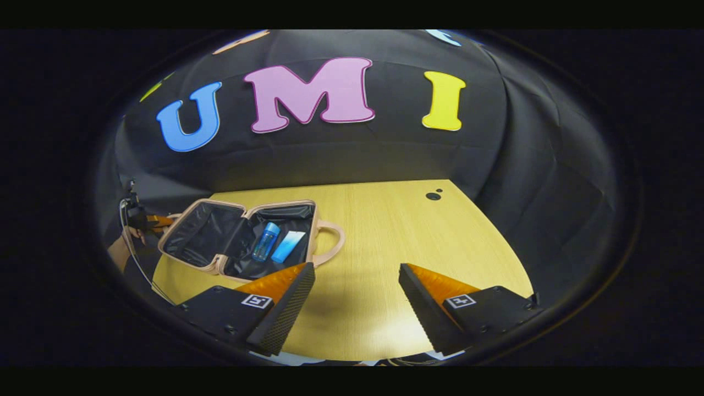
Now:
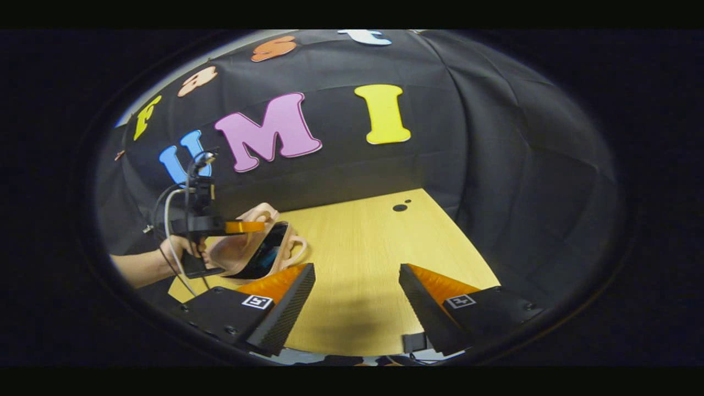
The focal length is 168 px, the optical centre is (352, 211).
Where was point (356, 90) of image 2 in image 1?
[426, 73]
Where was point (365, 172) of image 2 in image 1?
[409, 157]
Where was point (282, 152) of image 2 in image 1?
[324, 115]
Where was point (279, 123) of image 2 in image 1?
[333, 83]
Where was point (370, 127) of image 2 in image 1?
[429, 110]
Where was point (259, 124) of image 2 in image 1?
[306, 80]
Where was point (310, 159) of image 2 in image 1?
[353, 130]
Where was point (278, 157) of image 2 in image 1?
[316, 120]
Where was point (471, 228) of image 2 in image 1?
hidden
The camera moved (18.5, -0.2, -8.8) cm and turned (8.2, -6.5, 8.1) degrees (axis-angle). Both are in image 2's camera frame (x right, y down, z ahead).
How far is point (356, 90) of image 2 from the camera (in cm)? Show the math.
In image 1: (426, 73)
Lens distortion: too large to triangulate
Estimated depth ≈ 39.2 cm
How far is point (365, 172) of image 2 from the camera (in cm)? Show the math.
In image 1: (409, 157)
Lens distortion: too large to triangulate
Estimated depth ≈ 62.4 cm
